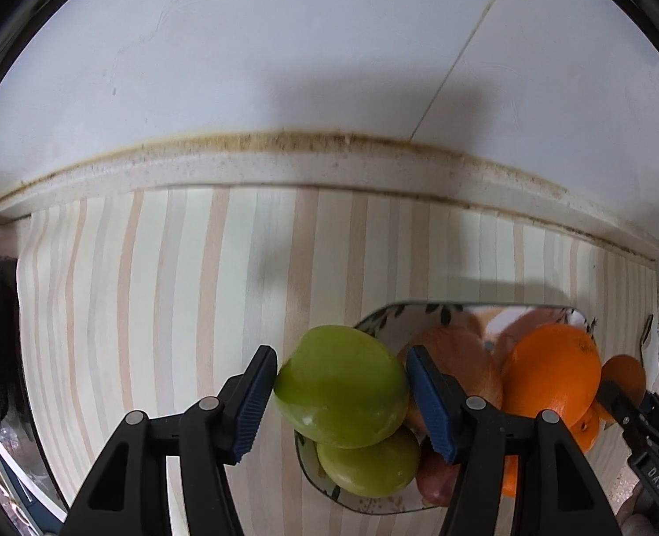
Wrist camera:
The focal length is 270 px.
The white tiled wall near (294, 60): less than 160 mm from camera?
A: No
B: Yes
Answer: B
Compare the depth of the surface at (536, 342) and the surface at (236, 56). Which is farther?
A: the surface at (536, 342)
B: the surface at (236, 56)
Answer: A
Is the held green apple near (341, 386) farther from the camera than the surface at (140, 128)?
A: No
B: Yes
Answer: A
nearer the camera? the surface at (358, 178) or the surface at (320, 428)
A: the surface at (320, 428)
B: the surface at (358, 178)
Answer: A
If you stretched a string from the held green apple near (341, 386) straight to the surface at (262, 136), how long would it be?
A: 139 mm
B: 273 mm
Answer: A
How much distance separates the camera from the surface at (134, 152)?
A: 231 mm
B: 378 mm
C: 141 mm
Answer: C
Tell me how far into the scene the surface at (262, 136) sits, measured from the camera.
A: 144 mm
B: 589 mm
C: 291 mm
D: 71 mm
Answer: A
